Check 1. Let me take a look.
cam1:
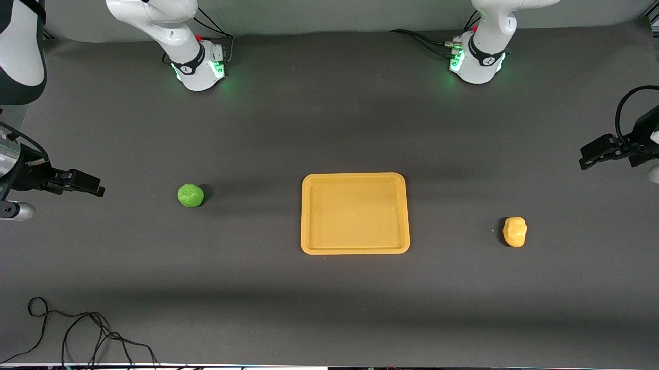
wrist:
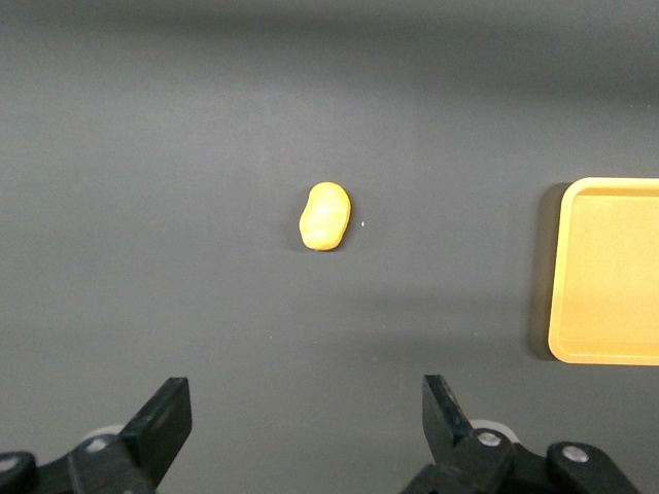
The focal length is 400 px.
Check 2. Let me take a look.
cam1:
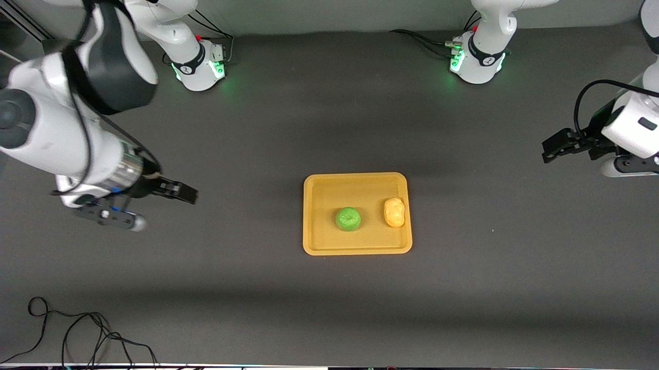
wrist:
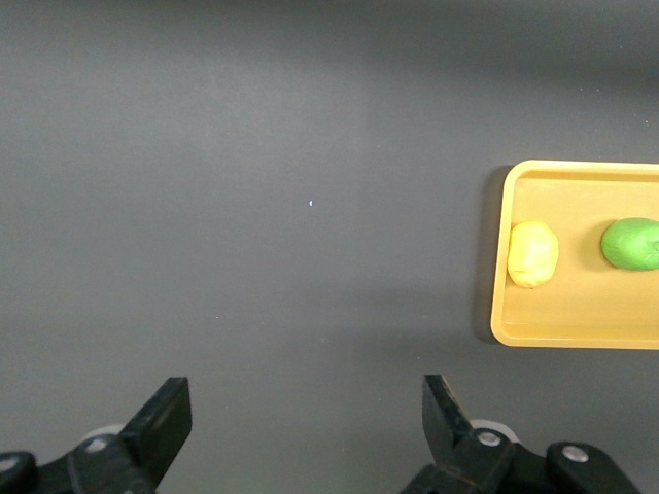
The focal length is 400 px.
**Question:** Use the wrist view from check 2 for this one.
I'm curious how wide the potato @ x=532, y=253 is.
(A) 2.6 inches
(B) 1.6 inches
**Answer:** A

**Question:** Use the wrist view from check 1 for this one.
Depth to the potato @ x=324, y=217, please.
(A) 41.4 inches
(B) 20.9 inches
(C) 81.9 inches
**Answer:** B

